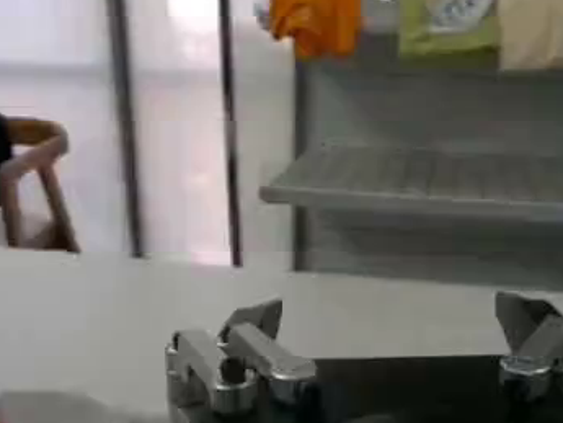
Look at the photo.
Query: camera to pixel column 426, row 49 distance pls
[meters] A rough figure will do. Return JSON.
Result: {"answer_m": 0.99}
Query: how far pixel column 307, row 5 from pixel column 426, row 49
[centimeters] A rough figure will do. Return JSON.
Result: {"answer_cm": 25}
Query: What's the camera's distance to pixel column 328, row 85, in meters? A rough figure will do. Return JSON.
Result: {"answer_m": 1.47}
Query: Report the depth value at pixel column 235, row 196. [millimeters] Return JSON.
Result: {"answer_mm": 1108}
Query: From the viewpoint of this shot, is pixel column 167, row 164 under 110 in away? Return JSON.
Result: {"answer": true}
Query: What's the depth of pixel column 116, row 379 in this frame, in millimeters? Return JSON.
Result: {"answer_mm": 456}
